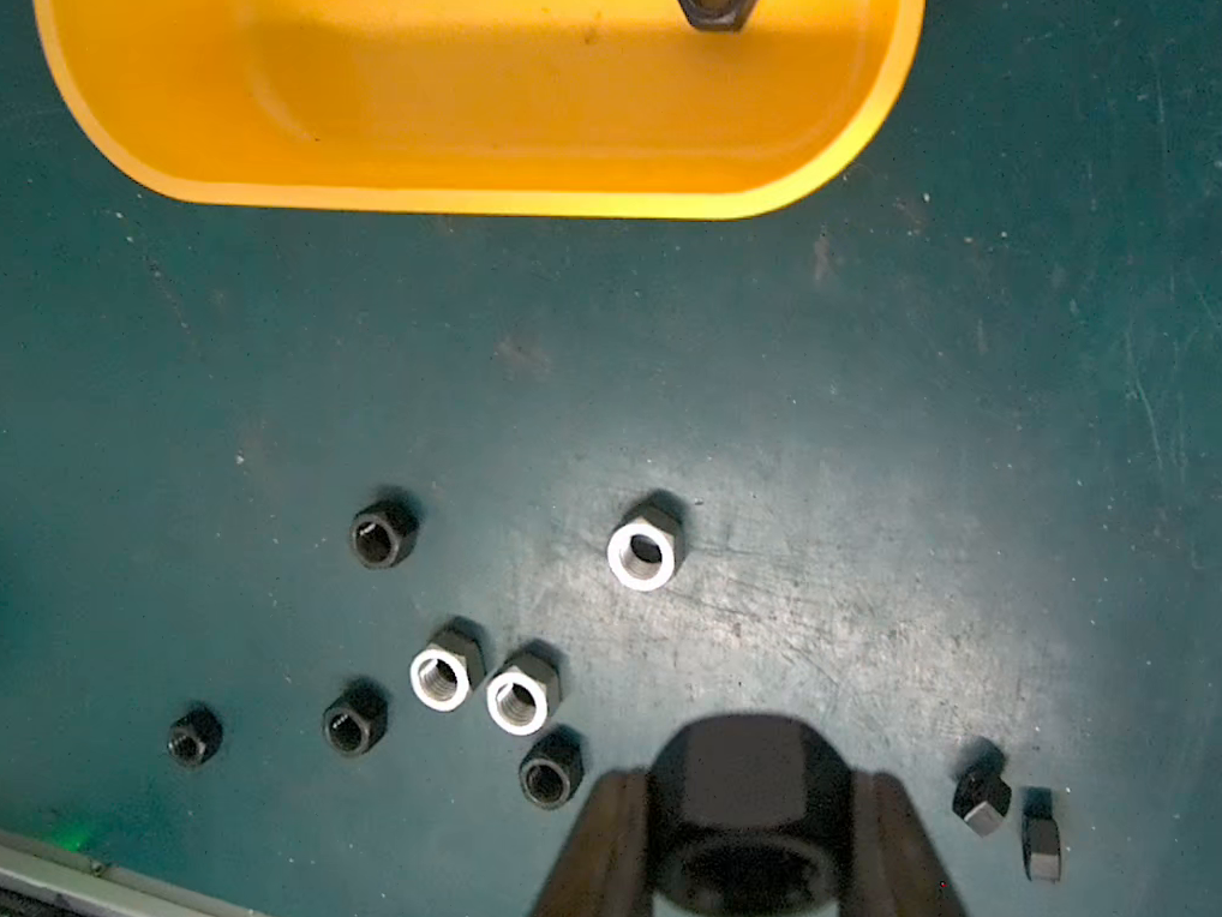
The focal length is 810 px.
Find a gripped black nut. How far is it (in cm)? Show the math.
Location: (748, 783)
Edge pixels: (651, 816), (850, 816)
Size in the image = 850 - 651 = 199 px
Real size ≈ 2.0 cm
Depth = focal length × real size / size in the image = 810 × 2.0 / 199 = 8.1 cm
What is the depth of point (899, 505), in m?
0.271
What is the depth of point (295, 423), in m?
0.311
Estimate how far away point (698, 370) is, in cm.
27.8
